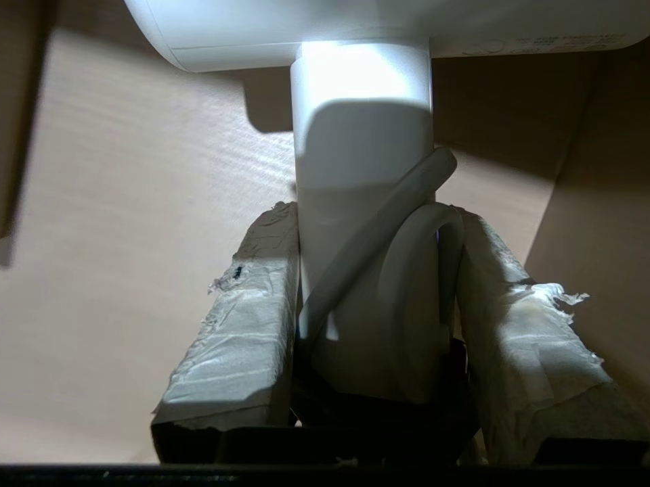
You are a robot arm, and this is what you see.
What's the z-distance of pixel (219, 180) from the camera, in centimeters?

20.6 cm

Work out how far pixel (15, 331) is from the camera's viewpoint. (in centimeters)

21.5 cm

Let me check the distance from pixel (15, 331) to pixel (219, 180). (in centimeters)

12.5 cm

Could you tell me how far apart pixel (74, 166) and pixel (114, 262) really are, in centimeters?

4.8 cm

